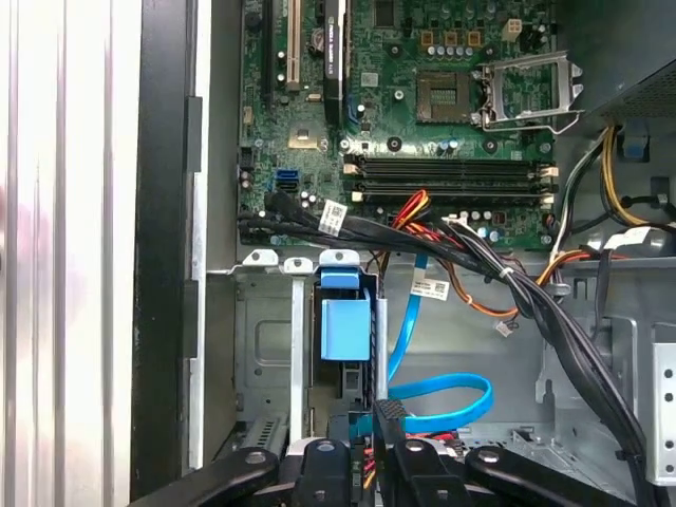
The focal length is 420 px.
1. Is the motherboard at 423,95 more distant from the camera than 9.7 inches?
Yes.
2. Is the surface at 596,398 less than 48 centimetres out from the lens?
Yes.
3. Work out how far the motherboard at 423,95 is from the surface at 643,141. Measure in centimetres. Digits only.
18.4
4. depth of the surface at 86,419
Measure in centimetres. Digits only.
33.8
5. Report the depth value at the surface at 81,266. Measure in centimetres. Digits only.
34.1
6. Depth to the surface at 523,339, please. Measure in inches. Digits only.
13.3
